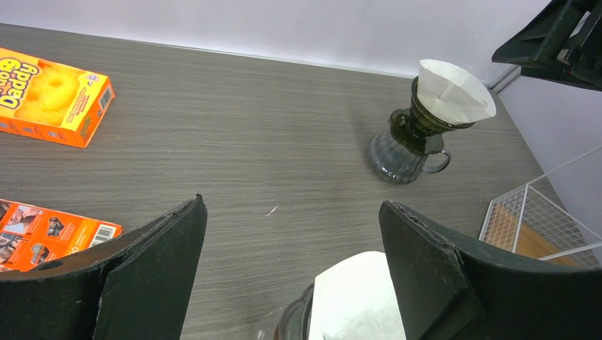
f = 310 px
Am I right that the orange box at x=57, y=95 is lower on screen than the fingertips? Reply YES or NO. NO
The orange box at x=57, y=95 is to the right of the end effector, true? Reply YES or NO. NO
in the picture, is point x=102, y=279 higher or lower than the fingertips lower
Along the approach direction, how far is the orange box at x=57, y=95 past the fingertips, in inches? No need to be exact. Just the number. 10
